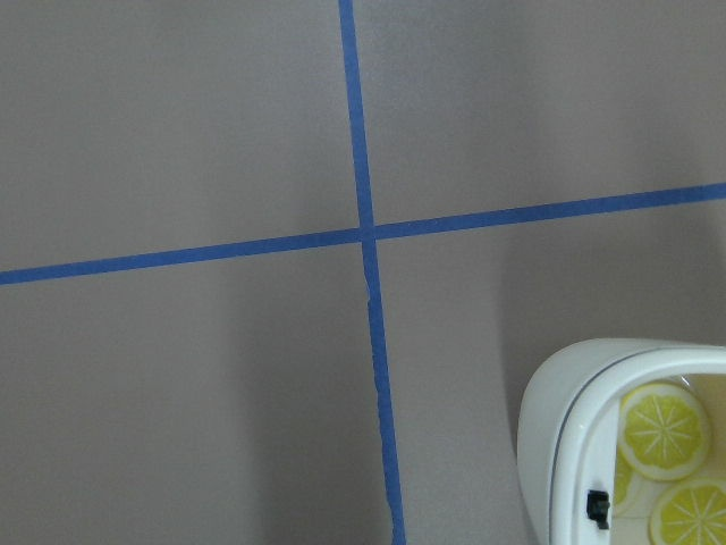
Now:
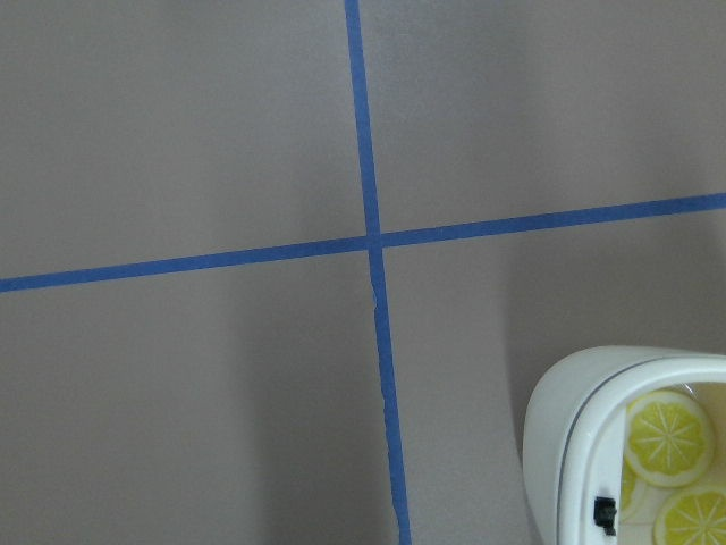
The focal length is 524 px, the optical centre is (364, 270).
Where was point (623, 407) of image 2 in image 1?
[616, 399]
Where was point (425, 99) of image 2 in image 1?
[420, 89]
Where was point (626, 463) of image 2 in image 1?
[621, 457]
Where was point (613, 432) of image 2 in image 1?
[606, 424]
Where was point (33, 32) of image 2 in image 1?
[23, 23]
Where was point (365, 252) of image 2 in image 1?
[359, 244]
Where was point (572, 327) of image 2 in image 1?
[567, 320]
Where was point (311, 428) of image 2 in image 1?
[304, 422]
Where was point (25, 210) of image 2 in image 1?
[16, 203]
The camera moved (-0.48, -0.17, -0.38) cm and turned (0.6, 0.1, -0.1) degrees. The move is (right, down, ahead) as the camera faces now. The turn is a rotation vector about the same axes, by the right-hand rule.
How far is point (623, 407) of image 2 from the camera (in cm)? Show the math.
In image 1: (616, 399)
Lens distortion: small
Without the rotation = (616, 399) rotated by (-0.6, -0.1, 0.1) degrees = (615, 405)
Disparity in x = 615 - 623 = -8 px, too small to triangulate
Depth ≈ 21.2 cm
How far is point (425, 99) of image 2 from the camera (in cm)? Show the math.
In image 1: (420, 89)
Lens distortion: small
Without the rotation = (420, 89) rotated by (-0.6, -0.1, 0.1) degrees = (419, 95)
Disparity in x = 419 - 425 = -6 px, too small to triangulate
Depth ≈ 36.9 cm
